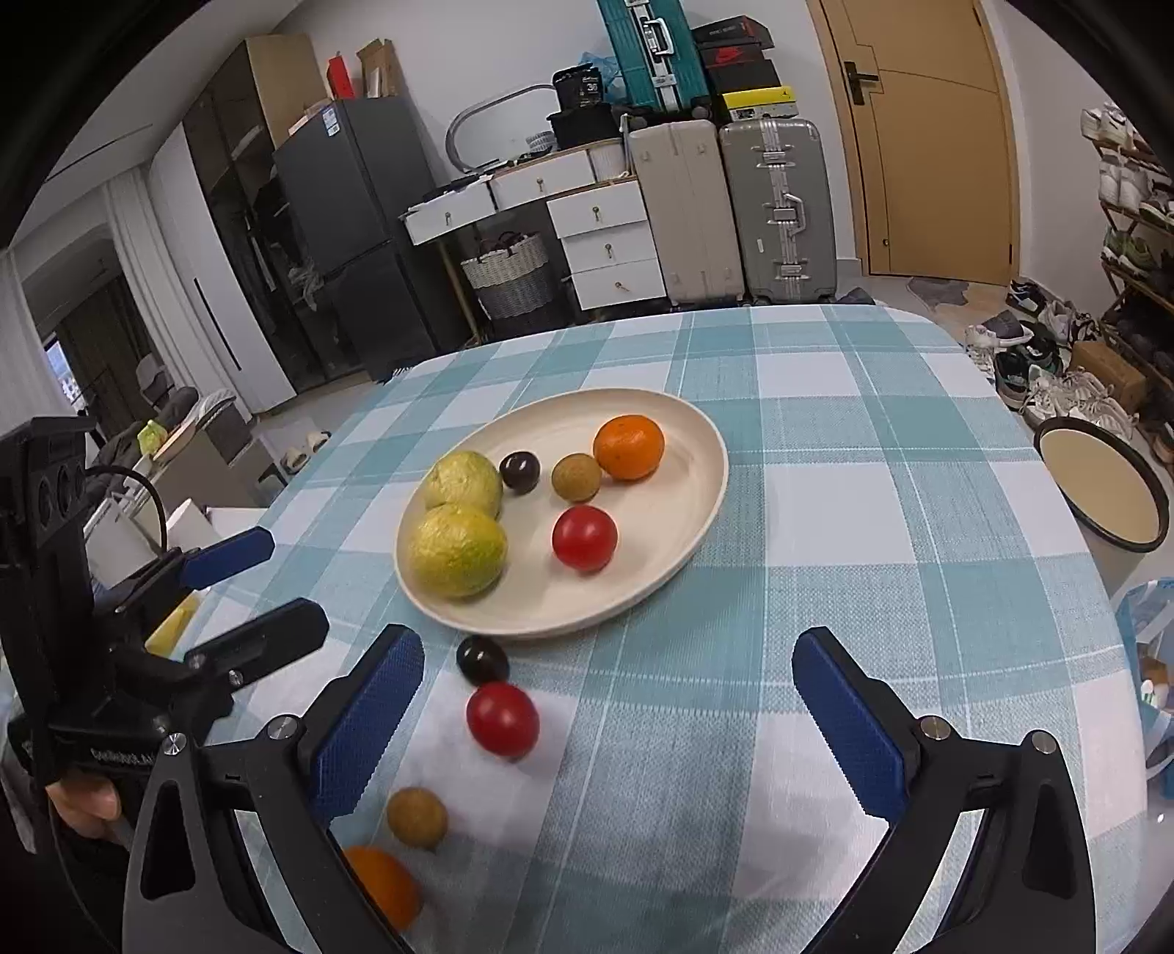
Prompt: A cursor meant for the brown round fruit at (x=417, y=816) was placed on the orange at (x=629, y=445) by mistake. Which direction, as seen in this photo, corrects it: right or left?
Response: left

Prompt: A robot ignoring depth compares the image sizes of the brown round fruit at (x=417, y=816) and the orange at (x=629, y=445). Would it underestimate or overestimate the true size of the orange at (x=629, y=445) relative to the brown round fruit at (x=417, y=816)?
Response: underestimate

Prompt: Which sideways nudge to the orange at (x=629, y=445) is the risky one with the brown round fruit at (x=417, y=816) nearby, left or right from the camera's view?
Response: left

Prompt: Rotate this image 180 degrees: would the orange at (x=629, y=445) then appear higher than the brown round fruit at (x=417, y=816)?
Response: no

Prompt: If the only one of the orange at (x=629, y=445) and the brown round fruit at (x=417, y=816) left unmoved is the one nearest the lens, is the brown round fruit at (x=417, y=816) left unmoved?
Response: yes

